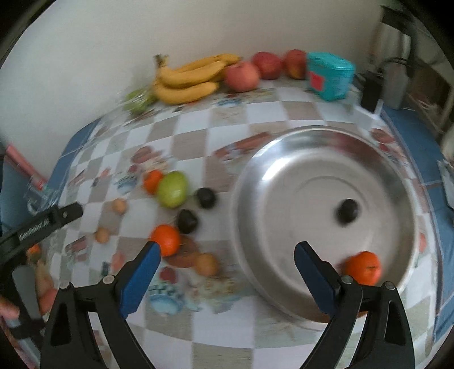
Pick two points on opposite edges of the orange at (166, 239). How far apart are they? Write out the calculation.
True size ≈ 3.6 cm
Endpoints: (156, 226), (177, 252)
Size in the image = sqrt((177 - 156)^2 + (252 - 226)^2) = 33 px
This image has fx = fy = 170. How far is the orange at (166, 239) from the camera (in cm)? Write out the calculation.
Depth = focal length * true size / size in the image = 170 * 3.6 / 33 = 18.5 cm
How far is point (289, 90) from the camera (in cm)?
29.8
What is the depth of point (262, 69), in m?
0.31
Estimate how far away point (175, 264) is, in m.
0.19
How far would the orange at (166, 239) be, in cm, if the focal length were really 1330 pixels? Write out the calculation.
Depth = focal length * true size / size in the image = 1330 * 3.6 / 33 = 145.1 cm
